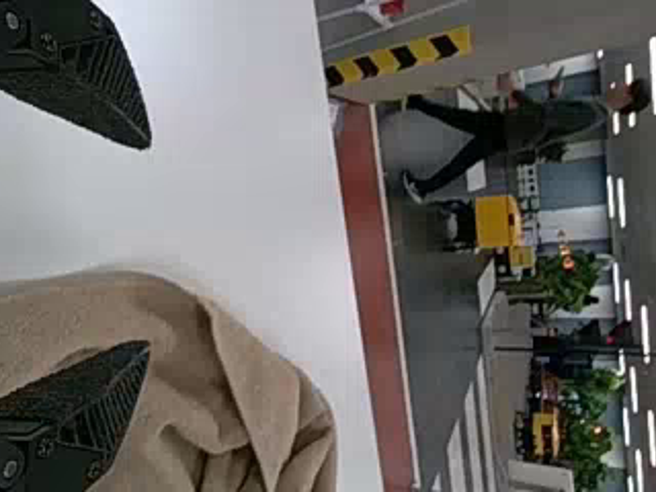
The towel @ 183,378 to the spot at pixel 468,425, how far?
549 centimetres
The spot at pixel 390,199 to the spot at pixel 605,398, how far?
1088 centimetres
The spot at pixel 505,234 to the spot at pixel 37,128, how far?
471 centimetres
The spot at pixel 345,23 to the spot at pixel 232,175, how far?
197 centimetres
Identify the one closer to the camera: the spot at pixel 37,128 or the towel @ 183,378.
the spot at pixel 37,128
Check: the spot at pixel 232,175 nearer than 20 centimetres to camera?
no
